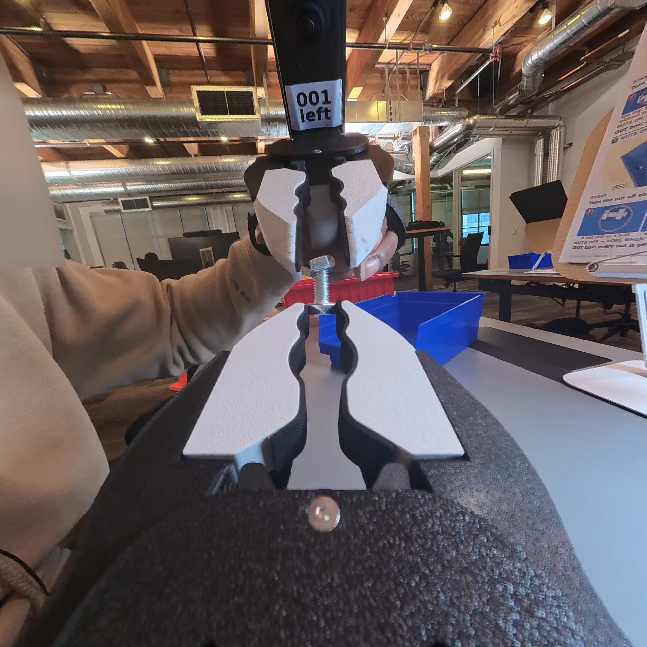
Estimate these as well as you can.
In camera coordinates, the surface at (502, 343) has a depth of 0.55m.
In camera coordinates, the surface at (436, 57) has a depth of 3.58m.
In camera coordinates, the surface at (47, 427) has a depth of 0.21m.
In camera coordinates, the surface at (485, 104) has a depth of 3.96m.
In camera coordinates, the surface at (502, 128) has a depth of 3.81m.
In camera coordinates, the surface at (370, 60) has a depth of 3.09m.
